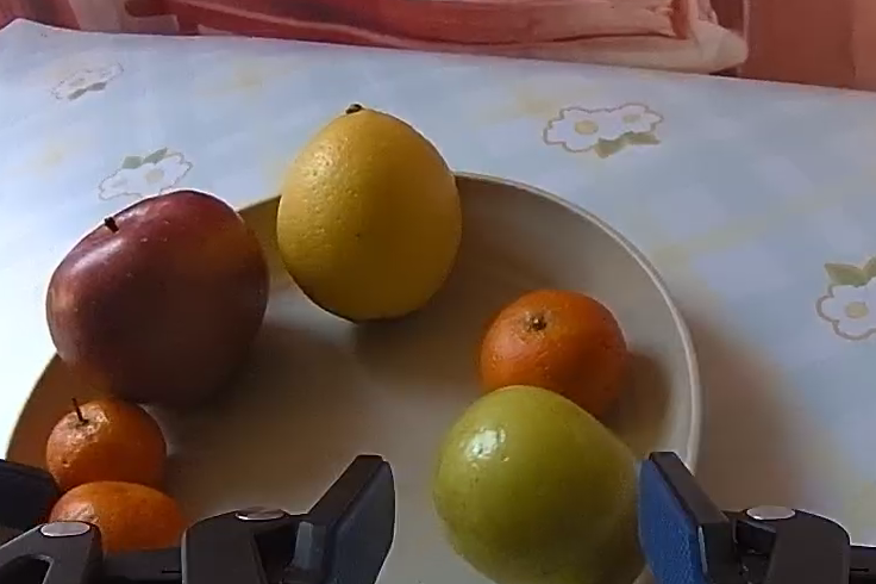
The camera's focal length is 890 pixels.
### Would the red apple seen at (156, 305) mostly fit inside a crop of the image's right half?
no

### In OpenGL-style texture coordinates with v = 0 at the bottom of the image, which has the greater v, the green fruit seen at (533, 488) or the red apple?
the red apple

### Facing the camera, which way do I nudge the green fruit seen at (533, 488) so it gets nearer the red apple, my left or right?
right

### Which of the red apple or the green fruit seen at (533, 488) sits with a smaller gap to the image's lower border?
the green fruit

